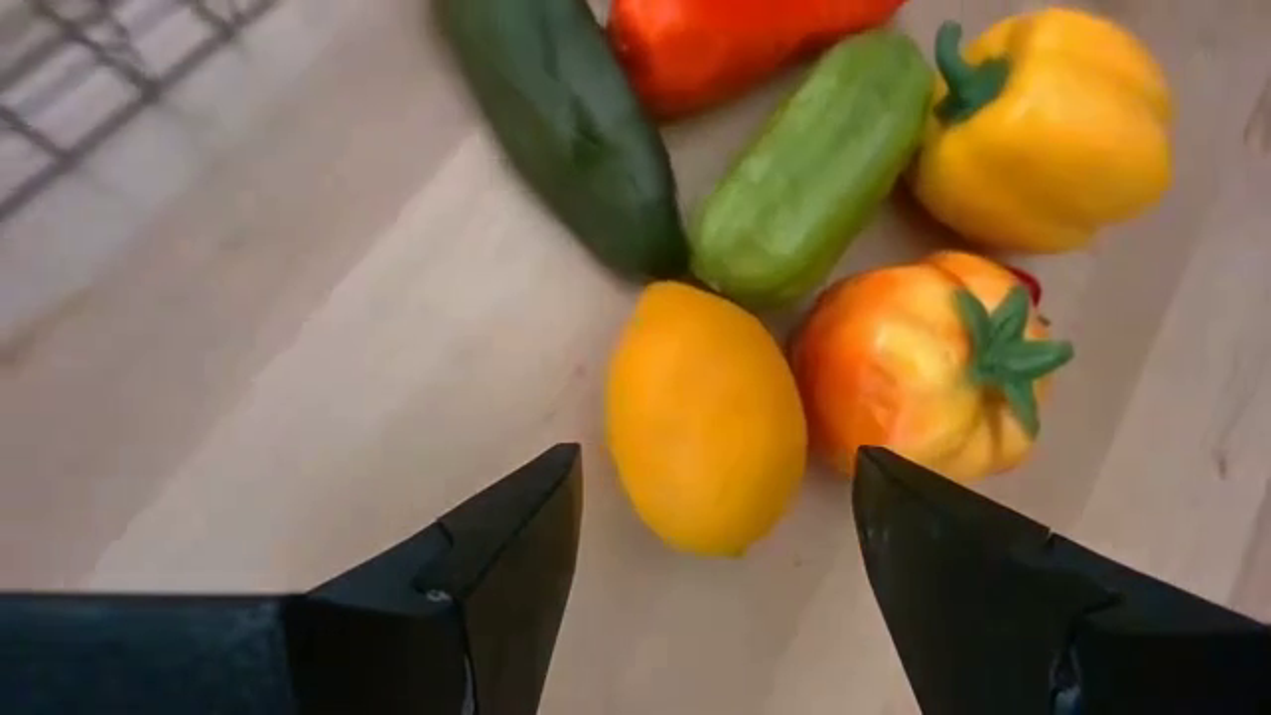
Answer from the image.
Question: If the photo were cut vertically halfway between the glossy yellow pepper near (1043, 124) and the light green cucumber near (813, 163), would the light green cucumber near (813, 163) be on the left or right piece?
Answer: left

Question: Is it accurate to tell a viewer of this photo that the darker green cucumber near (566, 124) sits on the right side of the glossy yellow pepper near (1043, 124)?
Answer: no

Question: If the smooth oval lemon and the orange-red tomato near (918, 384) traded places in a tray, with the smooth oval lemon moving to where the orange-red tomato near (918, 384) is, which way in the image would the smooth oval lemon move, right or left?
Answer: right

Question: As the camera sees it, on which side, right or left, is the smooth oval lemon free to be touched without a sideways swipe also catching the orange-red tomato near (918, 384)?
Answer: left

